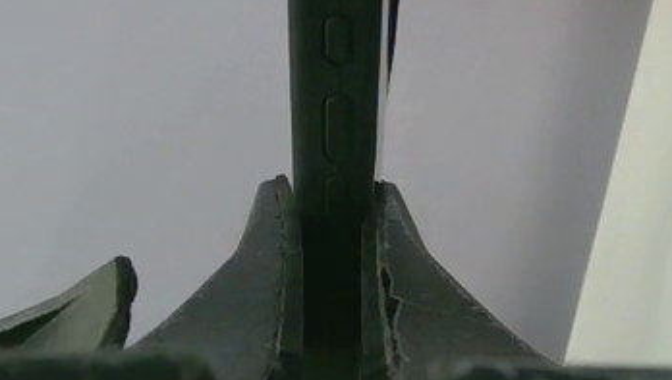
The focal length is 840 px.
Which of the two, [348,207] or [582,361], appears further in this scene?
[582,361]

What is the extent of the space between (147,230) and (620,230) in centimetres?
35.4

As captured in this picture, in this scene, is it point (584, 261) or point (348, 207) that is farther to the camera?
point (584, 261)

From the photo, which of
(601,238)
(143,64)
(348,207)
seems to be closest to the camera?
(348,207)

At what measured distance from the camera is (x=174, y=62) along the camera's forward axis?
61.3 cm

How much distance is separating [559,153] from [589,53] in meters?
0.091

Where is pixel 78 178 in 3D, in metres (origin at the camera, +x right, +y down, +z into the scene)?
(-0.185, -0.009, 0.605)

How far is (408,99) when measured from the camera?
668 millimetres

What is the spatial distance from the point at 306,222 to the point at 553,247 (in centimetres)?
63.3

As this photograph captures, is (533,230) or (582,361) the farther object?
(533,230)

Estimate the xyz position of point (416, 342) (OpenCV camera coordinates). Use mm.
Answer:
(8, 14, 80)

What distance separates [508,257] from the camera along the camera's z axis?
2.325ft

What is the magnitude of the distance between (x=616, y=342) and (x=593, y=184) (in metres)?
0.158

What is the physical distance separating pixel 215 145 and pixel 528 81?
0.874ft

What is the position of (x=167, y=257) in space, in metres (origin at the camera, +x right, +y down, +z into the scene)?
(-0.125, 0.049, 0.630)

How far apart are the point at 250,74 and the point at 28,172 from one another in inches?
6.86

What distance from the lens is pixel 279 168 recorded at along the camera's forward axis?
646 millimetres

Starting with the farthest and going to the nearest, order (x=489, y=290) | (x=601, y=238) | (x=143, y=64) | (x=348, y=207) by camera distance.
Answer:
(x=489, y=290)
(x=601, y=238)
(x=143, y=64)
(x=348, y=207)

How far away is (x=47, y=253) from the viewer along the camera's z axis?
1.987 ft

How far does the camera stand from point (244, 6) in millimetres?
622

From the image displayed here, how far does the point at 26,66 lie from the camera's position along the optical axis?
0.585 m

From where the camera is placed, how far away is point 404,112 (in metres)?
0.669

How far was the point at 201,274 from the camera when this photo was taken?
0.640 m
